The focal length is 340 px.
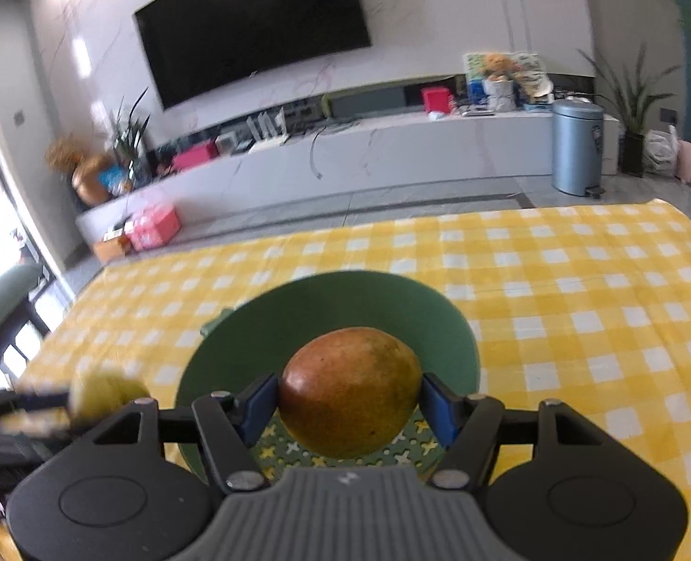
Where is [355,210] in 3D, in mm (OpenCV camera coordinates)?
(44, -306, 1513)

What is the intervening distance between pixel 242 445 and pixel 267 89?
1914 mm

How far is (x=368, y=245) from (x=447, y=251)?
106 millimetres

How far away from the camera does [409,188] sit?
158.1cm

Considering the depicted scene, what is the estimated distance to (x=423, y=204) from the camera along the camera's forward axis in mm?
1424

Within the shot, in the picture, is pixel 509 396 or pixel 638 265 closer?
pixel 509 396

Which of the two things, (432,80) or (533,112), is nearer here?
(533,112)

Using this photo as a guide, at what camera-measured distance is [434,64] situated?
145.1 cm

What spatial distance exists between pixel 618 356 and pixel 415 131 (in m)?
1.418

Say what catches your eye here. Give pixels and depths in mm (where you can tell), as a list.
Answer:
- dark wall television (254,33): 1369 mm
- grey pedal bin (577,145): 1132 mm
- pear (107,395)
- long white low cabinet (354,150): 1540 mm

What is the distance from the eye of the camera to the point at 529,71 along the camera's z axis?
1322 mm

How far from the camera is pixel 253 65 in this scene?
147.7cm

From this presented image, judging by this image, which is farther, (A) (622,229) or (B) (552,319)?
(A) (622,229)

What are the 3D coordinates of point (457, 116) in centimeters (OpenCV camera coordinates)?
(50.3, -75.1, 141.5)

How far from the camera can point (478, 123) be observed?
1370 mm

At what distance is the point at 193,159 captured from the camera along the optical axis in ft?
5.939

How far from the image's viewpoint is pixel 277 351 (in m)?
0.287

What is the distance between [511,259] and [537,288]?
0.196 feet
